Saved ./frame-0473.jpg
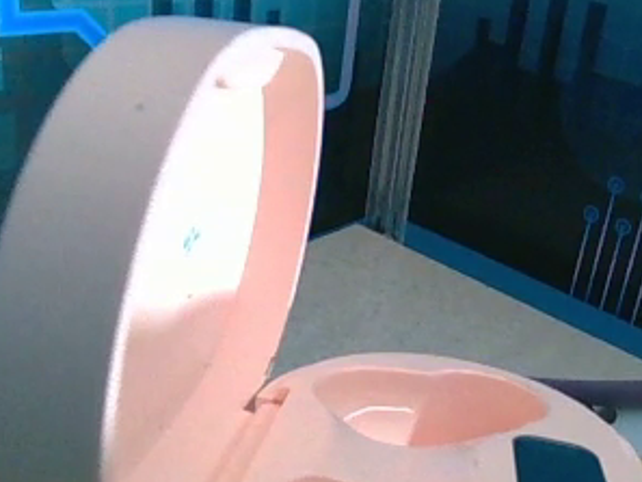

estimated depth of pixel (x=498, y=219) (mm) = 932
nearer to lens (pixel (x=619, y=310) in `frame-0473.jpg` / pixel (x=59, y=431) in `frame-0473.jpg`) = pixel (x=59, y=431) in `frame-0473.jpg`
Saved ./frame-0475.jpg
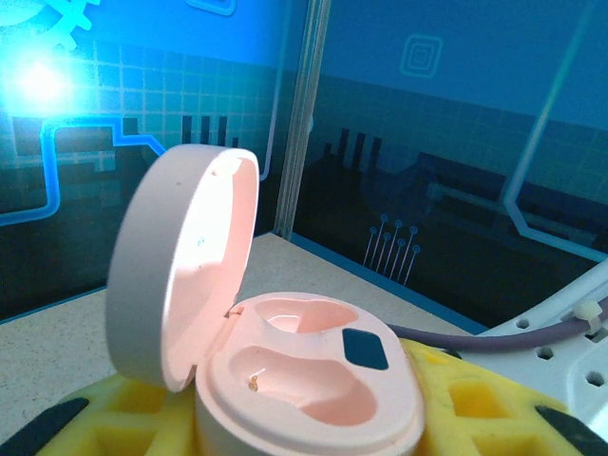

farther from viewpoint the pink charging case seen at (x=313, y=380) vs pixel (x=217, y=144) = pixel (x=217, y=144)
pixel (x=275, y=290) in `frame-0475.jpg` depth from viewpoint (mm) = 736
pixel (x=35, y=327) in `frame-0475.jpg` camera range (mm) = 541
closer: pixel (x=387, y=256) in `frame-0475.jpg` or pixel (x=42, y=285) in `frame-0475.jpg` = pixel (x=42, y=285) in `frame-0475.jpg`
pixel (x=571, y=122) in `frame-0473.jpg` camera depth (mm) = 833
